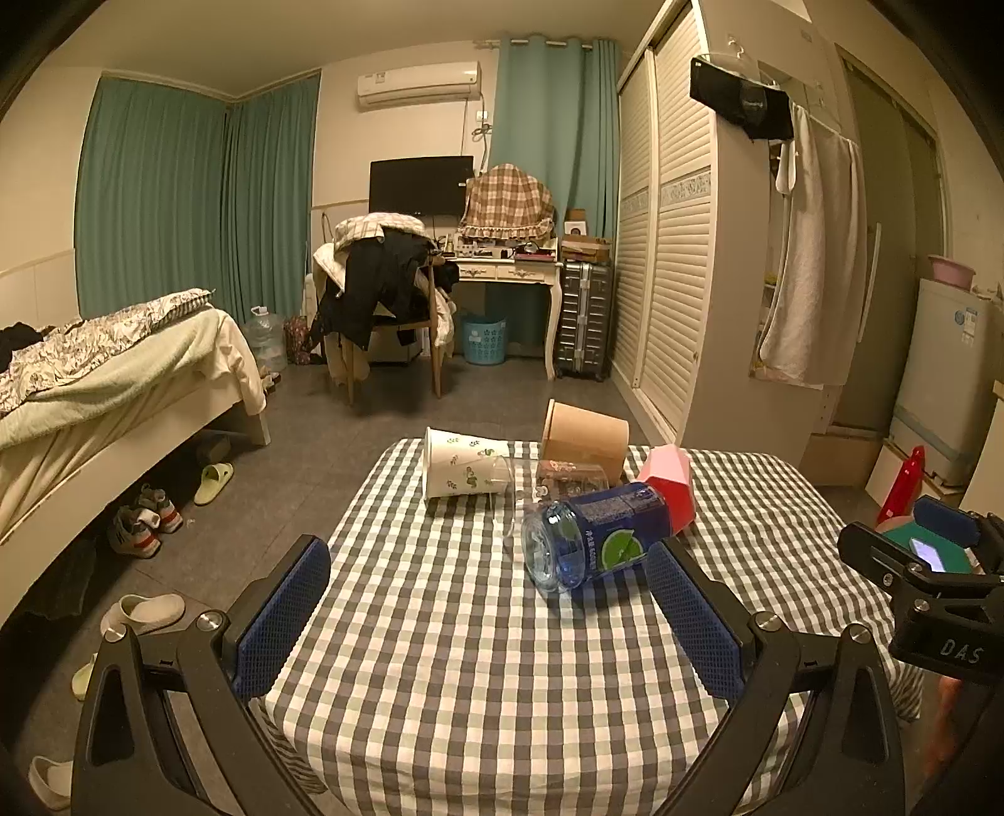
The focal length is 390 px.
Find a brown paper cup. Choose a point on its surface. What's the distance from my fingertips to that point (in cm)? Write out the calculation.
Where the fingertips would meet: at (487, 530), depth ≈ 13.1 cm
Brown paper cup: at (576, 434), depth ≈ 37.8 cm
Ahead = object depth − fingertip depth = 37.8 − 13.1 = 24.7 cm
Right of the fingertips ≈ 8.9 cm
Down from the fingertips ≈ -3.0 cm
Total distance = √(ahead² + right² + down²) = √(24.7² + 8.9² + (-3.0)²) = 26.4 cm
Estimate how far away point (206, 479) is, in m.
1.156
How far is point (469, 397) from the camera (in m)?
2.023
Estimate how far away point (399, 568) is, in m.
0.301
